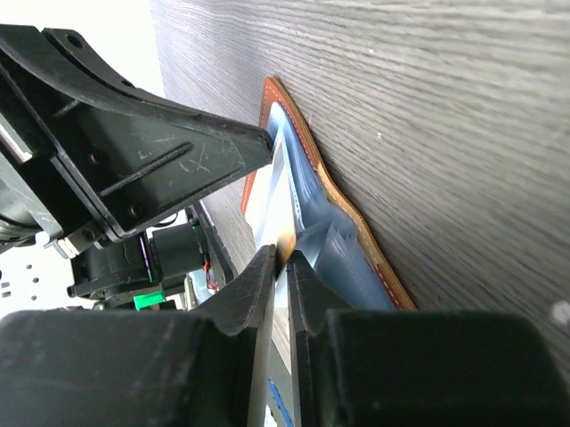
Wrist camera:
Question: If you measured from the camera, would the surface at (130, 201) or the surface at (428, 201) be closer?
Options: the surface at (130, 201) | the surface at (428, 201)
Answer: the surface at (428, 201)

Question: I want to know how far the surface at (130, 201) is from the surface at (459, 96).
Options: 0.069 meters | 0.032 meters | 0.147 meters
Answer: 0.147 meters

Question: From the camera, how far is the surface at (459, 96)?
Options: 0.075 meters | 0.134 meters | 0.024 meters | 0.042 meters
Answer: 0.075 meters

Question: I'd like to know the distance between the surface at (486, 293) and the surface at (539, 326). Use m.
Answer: 0.012 meters

